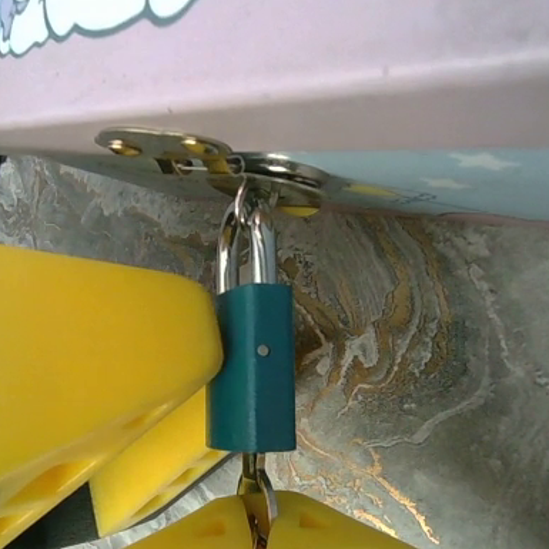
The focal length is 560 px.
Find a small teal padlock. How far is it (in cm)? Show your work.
Location: (251, 394)
Opposite edges: (218, 317), (291, 317)
Span in the image = 291 - 218 = 73 px
Physical span: about 1.1 cm
Distance = focal length * physical span / span in the image = 560 * 1.1 / 73 = 8.4 cm
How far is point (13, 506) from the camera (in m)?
0.075
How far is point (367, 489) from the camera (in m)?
0.120
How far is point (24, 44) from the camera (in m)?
0.084
